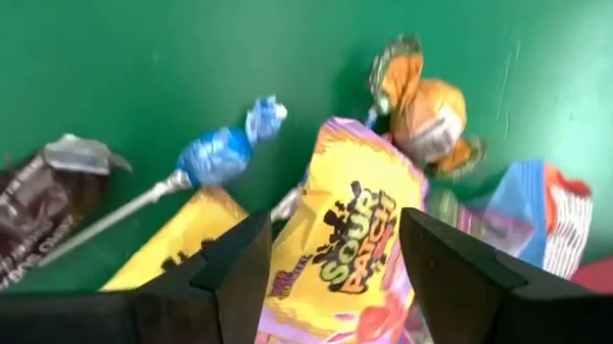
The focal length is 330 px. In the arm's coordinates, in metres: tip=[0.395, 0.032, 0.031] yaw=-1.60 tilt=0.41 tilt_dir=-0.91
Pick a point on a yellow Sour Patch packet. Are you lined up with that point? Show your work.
Yellow Sour Patch packet: pixel (352, 228)
Spot straight below the gripper: (332, 230)
Error right in the picture ~ 0.009 m
Error up in the picture ~ 0.000 m
Picture right, in the arm's axes = (cos(yaw), sin(yaw)) = (cos(-1.60), sin(-1.60)) = (-0.029, -1.000)
Picture up, in the arm's axes = (-sin(yaw), cos(yaw)) = (1.000, -0.029)
Move = error right * picture right + error up * picture up = 0.009 * (-0.029, -1.000) + 0.000 * (1.000, -0.029) = (0.000, -0.009) m
Goal = tip + move = (0.395, 0.032) + (0.000, -0.009) = (0.395, 0.023) m
Distance to move = sqrt(0.000**2 + (-0.009)**2) = 0.009 m
Lined up (within 0.02 m)? 0.009 < 0.02, so yes
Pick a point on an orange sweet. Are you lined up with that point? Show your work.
Orange sweet: pixel (427, 111)
Spot straight below the gripper: (332, 230)
Error right in the picture ~ 0.045 m
Error up in the picture ~ 0.041 m
Picture right, in the arm's axes = (cos(yaw), sin(yaw)) = (cos(-1.60), sin(-1.60)) = (-0.029, -1.000)
Picture up, in the arm's axes = (-sin(yaw), cos(yaw)) = (1.000, -0.029)
Move = error right * picture right + error up * picture up = 0.045 * (-0.029, -1.000) + 0.041 * (1.000, -0.029) = (0.040, -0.046) m
Goal = tip + move = (0.395, 0.032) + (0.040, -0.046) = (0.435, -0.014) m
Distance to move = sqrt(0.040**2 + (-0.046)**2) = 0.061 m
Lined up (within 0.02 m)? 0.061 >= 0.02, so no
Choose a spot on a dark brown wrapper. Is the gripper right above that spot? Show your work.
Dark brown wrapper: pixel (29, 199)
Spot straight below the gripper: (332, 230)
Error right in the picture ~ -0.086 m
Error up in the picture ~ 0.013 m
Picture right, in the arm's axes = (cos(yaw), sin(yaw)) = (cos(-1.60), sin(-1.60)) = (-0.029, -1.000)
Picture up, in the arm's axes = (-sin(yaw), cos(yaw)) = (1.000, -0.029)
Move = error right * picture right + error up * picture up = -0.086 * (-0.029, -1.000) + 0.013 * (1.000, -0.029) = (0.015, 0.086) m
Goal = tip + move = (0.395, 0.032) + (0.015, 0.086) = (0.410, 0.118) m
Distance to move = sqrt(0.015**2 + 0.086**2) = 0.087 m
Lined up (within 0.02 m)? 0.087 >= 0.02, so no
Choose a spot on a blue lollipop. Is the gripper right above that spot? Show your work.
Blue lollipop: pixel (214, 154)
Spot straight below the gripper: (332, 230)
Error right in the picture ~ -0.036 m
Error up in the picture ~ 0.025 m
Picture right, in the arm's axes = (cos(yaw), sin(yaw)) = (cos(-1.60), sin(-1.60)) = (-0.029, -1.000)
Picture up, in the arm's axes = (-sin(yaw), cos(yaw)) = (1.000, -0.029)
Move = error right * picture right + error up * picture up = -0.036 * (-0.029, -1.000) + 0.025 * (1.000, -0.029) = (0.026, 0.035) m
Goal = tip + move = (0.395, 0.032) + (0.026, 0.035) = (0.421, 0.067) m
Distance to move = sqrt(0.026**2 + 0.035**2) = 0.044 m
Lined up (within 0.02 m)? 0.044 >= 0.02, so no
